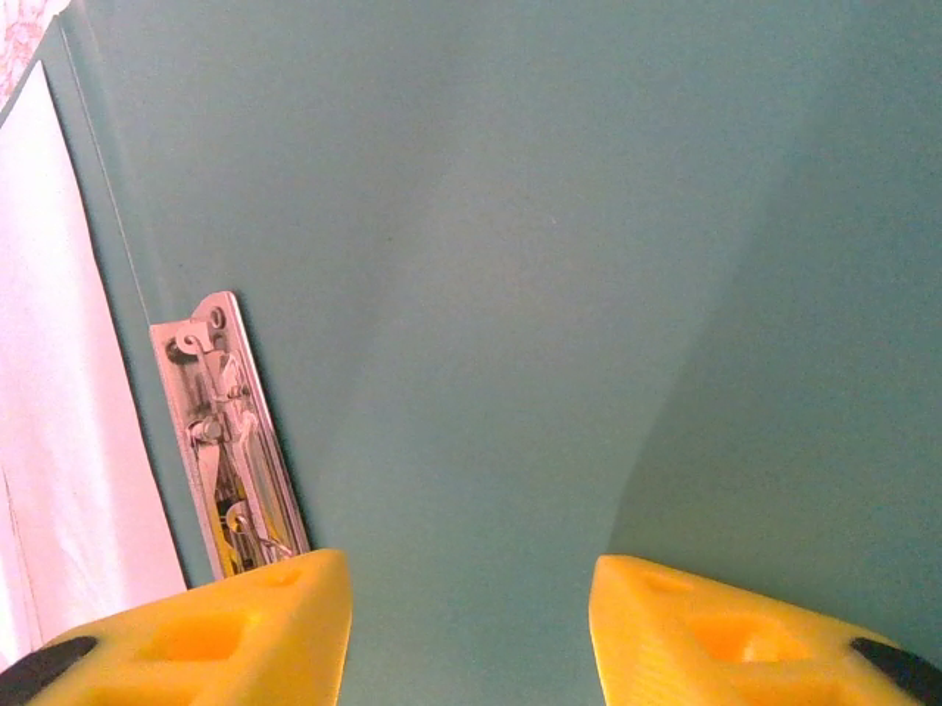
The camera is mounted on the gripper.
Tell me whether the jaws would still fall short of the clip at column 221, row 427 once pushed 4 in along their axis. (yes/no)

No.

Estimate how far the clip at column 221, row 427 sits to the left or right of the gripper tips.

2.6 in left.

